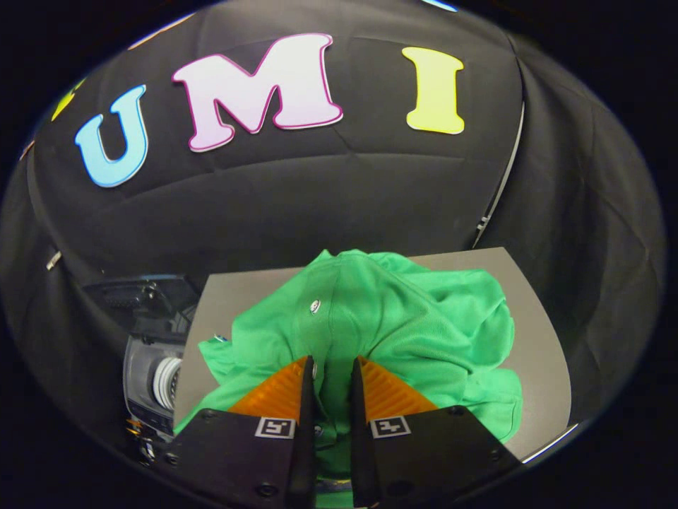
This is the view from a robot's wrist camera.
How far into the scene is the green shirt at <400, 318>, counting from the camera? (Unit: centimeters) A rough figure will do. Number only.
15
The surface at <446, 312> or the black cloth wall at <301, 191>: which one is farther away from the camera?
black cloth wall at <301, 191>
Between the surface at <181, 379> and the surface at <324, 161>, what's closest to the camera?
surface at <181, 379>
Who's closer to the camera, the surface at <275, 319> or the surface at <445, 268>?
surface at <275, 319>
For this image, determine the depth of the surface at <428, 175>. (Unit: centimeters) A rough figure will do. Number only.
55
Could you estimate how far the surface at <469, 122> is from the camera? (Unit: centimeters) A rough figure will do. Number only.
43
Can you measure the green shirt at <400, 318> to the black cloth wall at <301, 191>? (Unit: centimeters) A rough figure will do. Number only.
47
